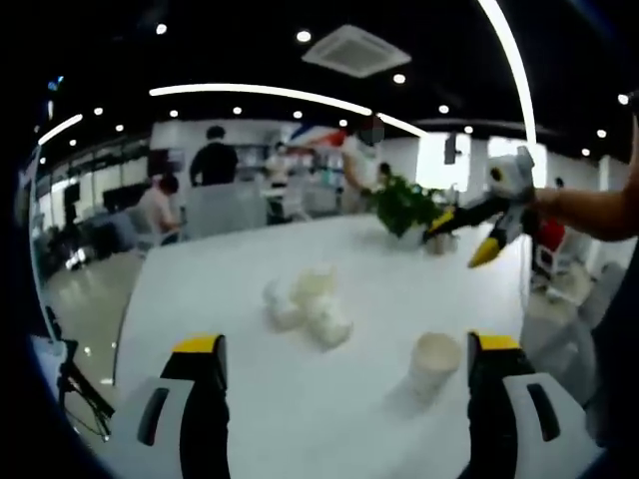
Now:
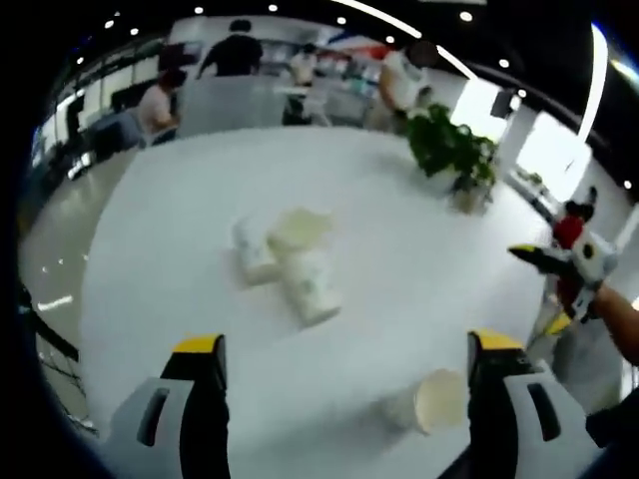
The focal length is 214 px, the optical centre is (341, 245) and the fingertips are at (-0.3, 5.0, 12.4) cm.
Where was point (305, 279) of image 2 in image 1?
[322, 312]
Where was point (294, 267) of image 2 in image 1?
[312, 306]
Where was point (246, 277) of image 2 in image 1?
[277, 325]
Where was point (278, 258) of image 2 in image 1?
[300, 305]
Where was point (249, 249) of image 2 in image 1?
[277, 303]
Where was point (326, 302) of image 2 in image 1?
[341, 321]
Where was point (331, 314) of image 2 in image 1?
[347, 336]
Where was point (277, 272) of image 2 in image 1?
[301, 317]
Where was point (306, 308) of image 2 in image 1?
[325, 333]
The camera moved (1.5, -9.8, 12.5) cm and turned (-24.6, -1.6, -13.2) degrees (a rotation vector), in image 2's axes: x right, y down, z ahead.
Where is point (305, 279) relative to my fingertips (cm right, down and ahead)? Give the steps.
In image 1: (322, 312)
Lens distortion: small
With the camera's turn undone = (322, 312) rotated by (24.6, 1.6, 13.2) degrees = (325, 213)
Disparity in y = 213 - 279 = -66 px
Pixels from centre = 213 - 245 = -32 px
Depth = (focal length * move down - pixels from centre * move ahead) / disparity = (214 * (-9.8) - (-32) * 12.5) / (-66) = (-2097.2 - (-400)) / (-66) = -1697.2 / (-66) = 25.7 cm
Right of the camera = (x - centre x) * depth / focal length = (305 - 341) * 25.7 / 214 = -4.3 cm
Down from the camera = (y - centre y) * depth / focal length = (279 - 245) * 25.7 / 214 = 4.1 cm
Offset = (right, down, depth) - fingertips = (-4.3, 4.1, 25.7) - (-0.3, 5.0, 12.4) = (-4.0, -0.9, 13.3) cm
Between the fingers? no
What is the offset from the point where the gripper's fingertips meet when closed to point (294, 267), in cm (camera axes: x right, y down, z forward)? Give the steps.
In image 1: (312, 306)
Lens distortion: small
With the camera's turn undone = (312, 306) rotated by (24.6, 1.6, 13.2) degrees = (316, 206)
Disparity in y = 206 - 267 = -61 px
Pixels from centre = 206 - 245 = -39 px
Depth = (focal length * move down - pixels from centre * move ahead) / disparity = (214 * (-9.8) - (-39) * 12.5) / (-61) = (-2097.2 - (-487.5)) / (-61) = -1609.7 / (-61) = 26.4 cm
Right of the camera = (x - centre x) * depth / focal length = (294 - 341) * 26.4 / 214 = -5.8 cm
Down from the camera = (y - centre y) * depth / focal length = (267 - 245) * 26.4 / 214 = 2.7 cm
Offset = (right, down, depth) - fingertips = (-5.8, 2.7, 26.4) - (-0.3, 5.0, 12.4) = (-5.5, -2.3, 14.0) cm
Between the fingers? no
